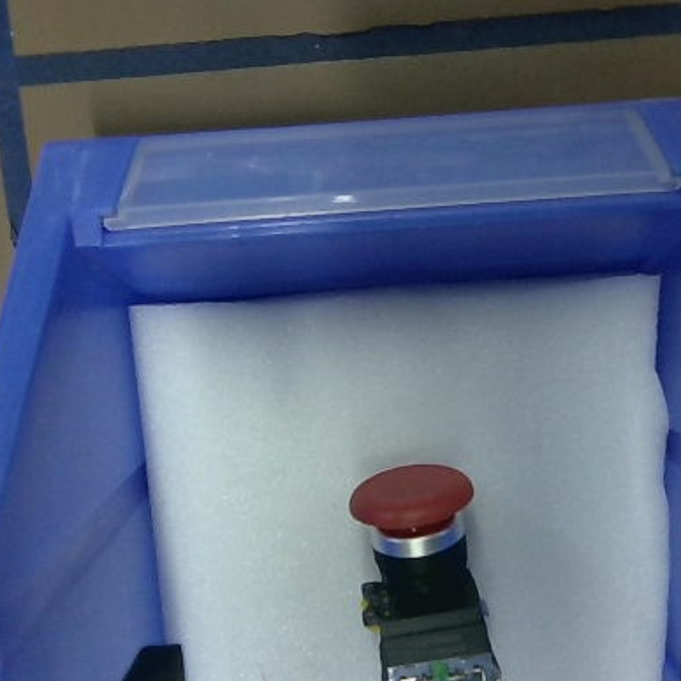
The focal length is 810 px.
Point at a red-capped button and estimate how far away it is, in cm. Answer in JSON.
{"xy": [417, 497], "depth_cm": 24.7}
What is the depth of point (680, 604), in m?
0.27
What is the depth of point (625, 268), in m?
0.26
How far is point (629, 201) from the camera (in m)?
0.22
